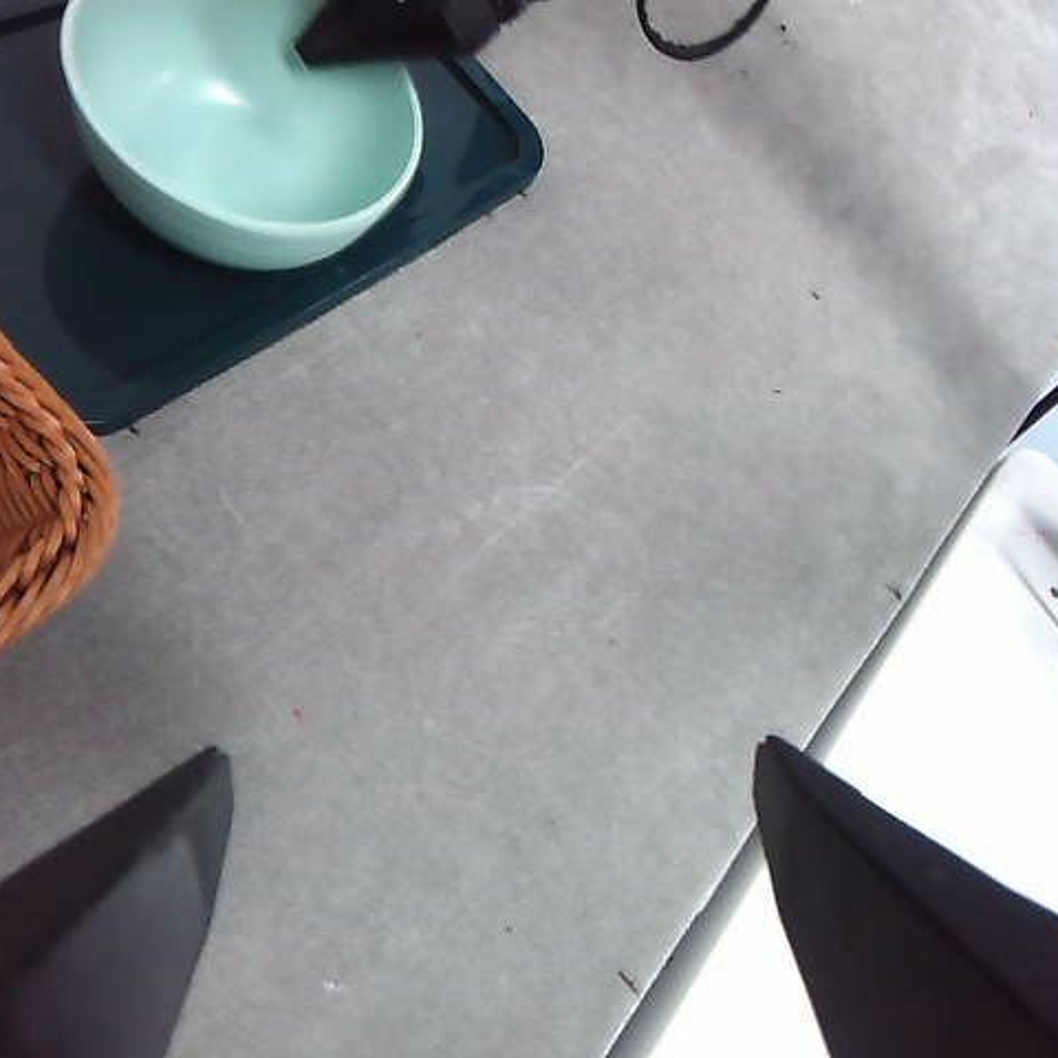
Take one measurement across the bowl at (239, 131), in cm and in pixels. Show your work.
True size ≈ 11.7 cm
Opposite edges: (80, 135), (422, 135)
Size in pixels = 422 − 80 = 342 px
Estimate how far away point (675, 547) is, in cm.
41.2
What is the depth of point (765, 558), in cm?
43.0
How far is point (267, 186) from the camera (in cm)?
39.4
